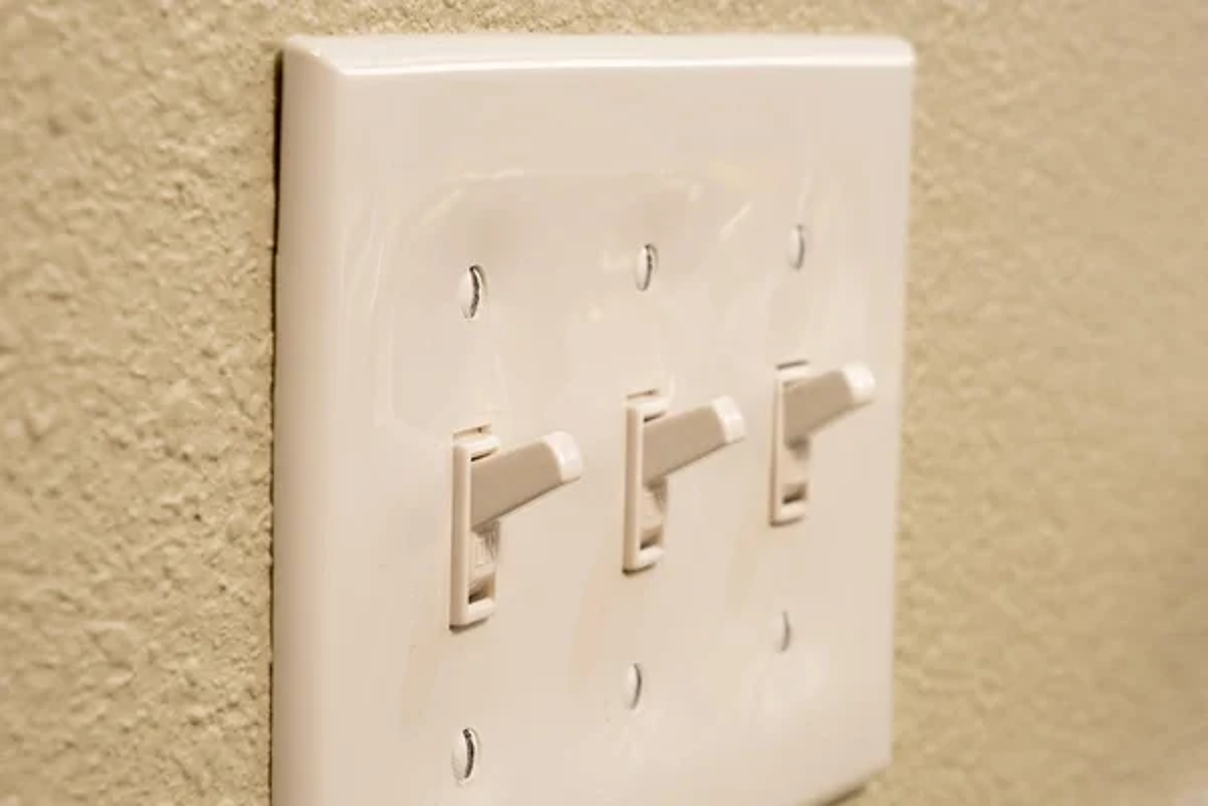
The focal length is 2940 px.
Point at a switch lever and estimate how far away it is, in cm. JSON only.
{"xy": [494, 502], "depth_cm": 38.1}
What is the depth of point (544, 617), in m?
0.401
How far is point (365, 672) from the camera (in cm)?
37.1
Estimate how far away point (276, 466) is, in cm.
36.5
